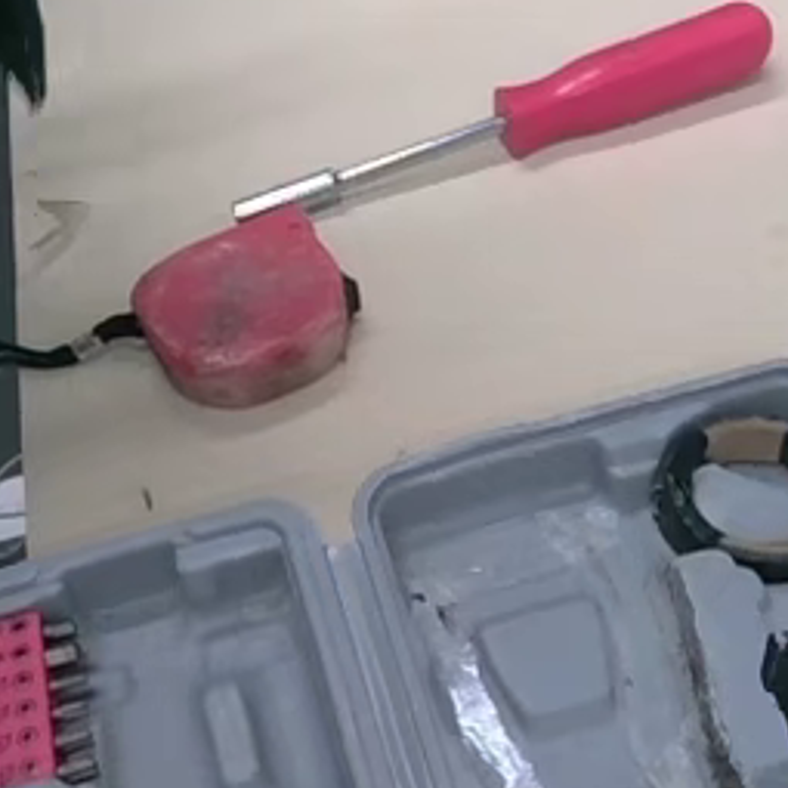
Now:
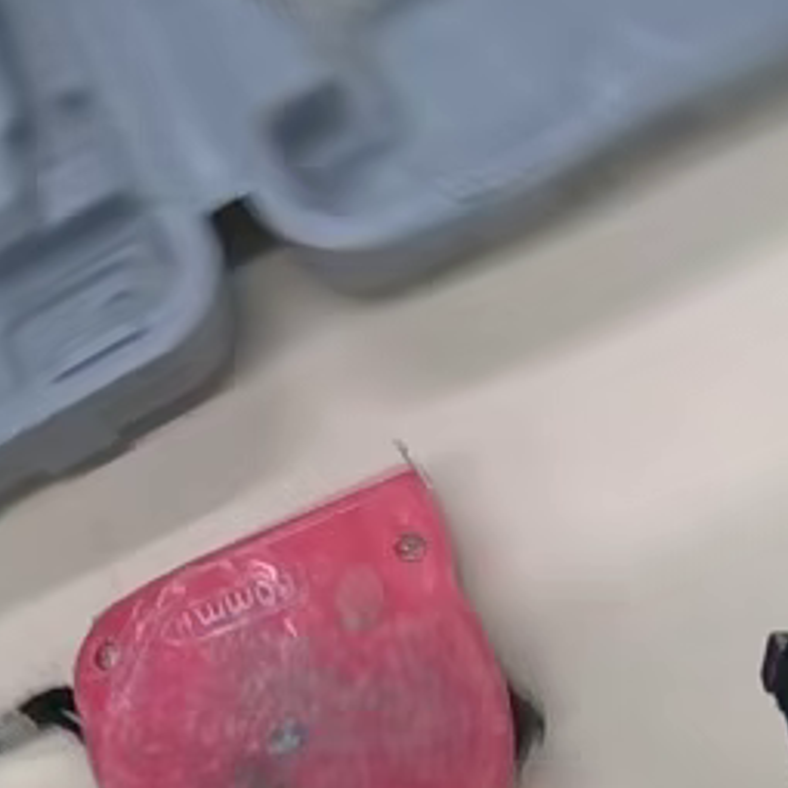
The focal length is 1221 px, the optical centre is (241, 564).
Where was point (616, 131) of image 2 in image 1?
out of view
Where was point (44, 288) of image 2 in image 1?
out of view
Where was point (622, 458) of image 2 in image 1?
out of view
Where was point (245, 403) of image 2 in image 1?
out of view
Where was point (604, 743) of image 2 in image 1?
out of view
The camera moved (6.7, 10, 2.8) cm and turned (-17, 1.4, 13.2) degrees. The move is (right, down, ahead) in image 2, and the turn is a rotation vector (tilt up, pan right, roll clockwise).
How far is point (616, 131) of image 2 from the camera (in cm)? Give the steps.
In image 1: out of view, so can't triangulate
Depth ≈ 16.9 cm
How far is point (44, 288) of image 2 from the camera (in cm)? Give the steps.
In image 1: out of view, so can't triangulate
Depth ≈ 19.8 cm
